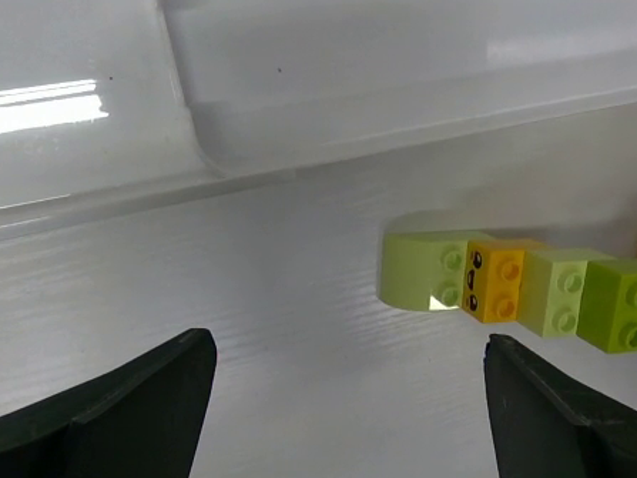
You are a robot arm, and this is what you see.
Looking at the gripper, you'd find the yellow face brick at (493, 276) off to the right in this shot.
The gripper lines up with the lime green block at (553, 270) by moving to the right.
